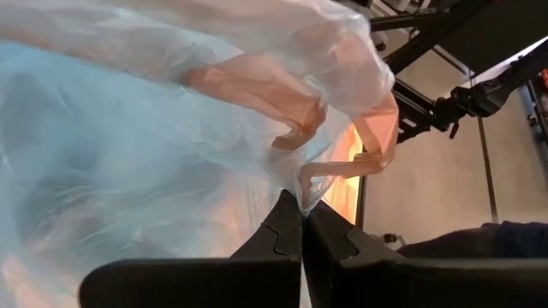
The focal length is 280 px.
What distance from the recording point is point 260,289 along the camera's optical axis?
0.04 meters

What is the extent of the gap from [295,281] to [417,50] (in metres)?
0.70

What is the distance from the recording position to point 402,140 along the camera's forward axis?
0.85 m

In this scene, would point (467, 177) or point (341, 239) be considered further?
point (467, 177)

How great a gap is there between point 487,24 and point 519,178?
4.679 ft

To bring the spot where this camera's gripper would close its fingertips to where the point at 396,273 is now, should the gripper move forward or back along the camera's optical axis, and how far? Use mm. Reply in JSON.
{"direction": "back", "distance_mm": 71}

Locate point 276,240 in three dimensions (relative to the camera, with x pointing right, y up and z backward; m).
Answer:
(0.000, -0.020, -0.066)

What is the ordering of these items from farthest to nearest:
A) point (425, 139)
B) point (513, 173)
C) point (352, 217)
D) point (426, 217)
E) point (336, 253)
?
point (513, 173) → point (425, 139) → point (426, 217) → point (352, 217) → point (336, 253)

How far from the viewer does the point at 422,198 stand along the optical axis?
6.069 ft

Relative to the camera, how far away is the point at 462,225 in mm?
1942

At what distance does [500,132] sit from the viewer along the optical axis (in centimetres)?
268.6

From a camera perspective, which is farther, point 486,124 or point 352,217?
point 486,124

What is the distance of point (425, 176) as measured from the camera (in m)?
1.96

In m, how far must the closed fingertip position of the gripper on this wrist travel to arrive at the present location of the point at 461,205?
2.36

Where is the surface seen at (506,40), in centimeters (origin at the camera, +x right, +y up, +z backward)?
(211.2, 106.5, -251.7)

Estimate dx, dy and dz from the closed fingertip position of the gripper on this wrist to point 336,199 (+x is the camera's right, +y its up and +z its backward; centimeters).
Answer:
(10.8, -6.6, -43.8)

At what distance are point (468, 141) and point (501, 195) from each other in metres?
0.51

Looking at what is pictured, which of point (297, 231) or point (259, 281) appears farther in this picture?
point (297, 231)

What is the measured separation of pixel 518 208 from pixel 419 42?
253.6 centimetres

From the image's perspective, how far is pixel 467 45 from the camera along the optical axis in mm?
2664

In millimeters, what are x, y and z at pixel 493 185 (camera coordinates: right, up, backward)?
(1800, -237, -2272)

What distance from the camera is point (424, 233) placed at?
173.3cm

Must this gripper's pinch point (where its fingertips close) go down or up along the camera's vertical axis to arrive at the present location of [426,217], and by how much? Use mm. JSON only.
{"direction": "down", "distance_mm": 381}

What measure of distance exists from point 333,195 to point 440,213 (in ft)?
5.57

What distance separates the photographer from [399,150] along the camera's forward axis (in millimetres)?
1930

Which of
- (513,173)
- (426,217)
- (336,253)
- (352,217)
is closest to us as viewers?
(336,253)

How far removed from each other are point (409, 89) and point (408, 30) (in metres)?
0.16
